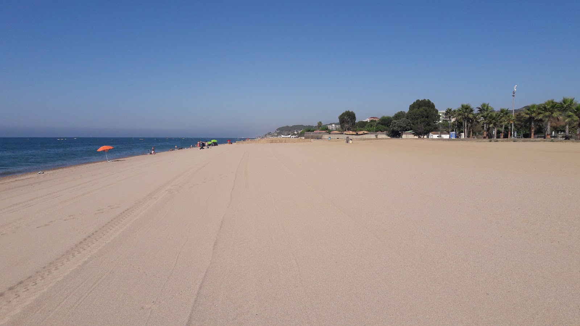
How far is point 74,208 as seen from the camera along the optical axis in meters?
6.80

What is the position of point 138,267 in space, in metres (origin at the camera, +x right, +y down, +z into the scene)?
(-1.82, 1.25, 3.56)

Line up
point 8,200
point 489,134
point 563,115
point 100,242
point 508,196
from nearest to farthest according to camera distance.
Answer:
1. point 100,242
2. point 508,196
3. point 8,200
4. point 563,115
5. point 489,134

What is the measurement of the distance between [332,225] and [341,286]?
195 cm

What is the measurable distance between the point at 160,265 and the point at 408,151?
23014 millimetres

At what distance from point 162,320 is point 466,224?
447cm

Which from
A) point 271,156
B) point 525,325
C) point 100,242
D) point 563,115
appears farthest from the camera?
point 563,115

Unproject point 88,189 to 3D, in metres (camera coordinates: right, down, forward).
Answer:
(-6.47, 0.86, 9.53)

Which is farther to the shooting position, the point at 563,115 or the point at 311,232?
the point at 563,115

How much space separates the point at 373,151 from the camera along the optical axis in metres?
24.6

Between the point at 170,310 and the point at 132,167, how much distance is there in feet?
56.9

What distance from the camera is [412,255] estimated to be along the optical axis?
361cm

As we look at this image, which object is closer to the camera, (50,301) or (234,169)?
(50,301)

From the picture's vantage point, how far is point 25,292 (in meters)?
3.06

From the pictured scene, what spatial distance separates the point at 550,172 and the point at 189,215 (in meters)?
11.3

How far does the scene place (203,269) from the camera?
11.2ft

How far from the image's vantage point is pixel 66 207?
22.7ft

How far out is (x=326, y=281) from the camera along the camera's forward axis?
3.09 m

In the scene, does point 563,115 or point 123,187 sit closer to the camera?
point 123,187

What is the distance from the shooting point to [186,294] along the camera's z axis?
2.91 meters

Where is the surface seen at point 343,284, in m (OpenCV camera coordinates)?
(0.54, 1.24, 3.02)

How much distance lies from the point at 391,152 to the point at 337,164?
1030 cm

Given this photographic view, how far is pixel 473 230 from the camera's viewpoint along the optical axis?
14.6 ft
